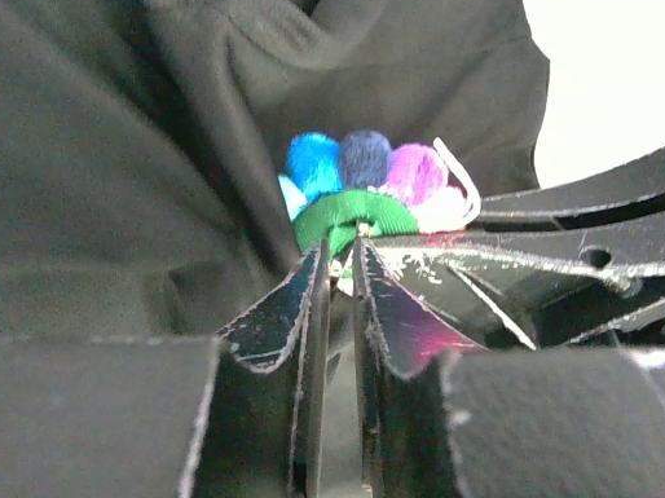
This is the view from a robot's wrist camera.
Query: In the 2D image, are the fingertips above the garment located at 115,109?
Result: No.
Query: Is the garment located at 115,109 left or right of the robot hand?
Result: That's left.
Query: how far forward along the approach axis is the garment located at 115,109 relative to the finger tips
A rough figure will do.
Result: 2 centimeters along the approach axis.
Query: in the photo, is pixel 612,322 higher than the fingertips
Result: No.
